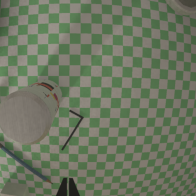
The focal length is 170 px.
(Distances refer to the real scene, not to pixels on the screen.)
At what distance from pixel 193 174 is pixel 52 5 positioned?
1.509ft

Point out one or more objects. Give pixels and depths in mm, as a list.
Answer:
- block (14, 189): 277 mm
- can (30, 112): 143 mm
- hex key (74, 129): 287 mm
- pencil (22, 162): 284 mm

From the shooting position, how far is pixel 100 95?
28.5cm

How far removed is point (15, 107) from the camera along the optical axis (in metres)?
0.140

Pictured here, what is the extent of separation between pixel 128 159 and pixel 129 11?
264mm

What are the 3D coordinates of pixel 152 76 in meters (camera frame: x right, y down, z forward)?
(0.095, -0.036, 0.291)

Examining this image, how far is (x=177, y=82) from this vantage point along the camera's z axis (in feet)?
0.982

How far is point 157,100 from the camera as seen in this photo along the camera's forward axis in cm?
30.0

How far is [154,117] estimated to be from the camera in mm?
305

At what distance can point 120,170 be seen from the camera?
318 mm

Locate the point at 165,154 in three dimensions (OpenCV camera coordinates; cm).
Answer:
(14.0, 11.2, 32.4)

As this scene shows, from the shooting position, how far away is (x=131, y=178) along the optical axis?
1.068 ft

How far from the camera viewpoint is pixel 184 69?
29.6 cm
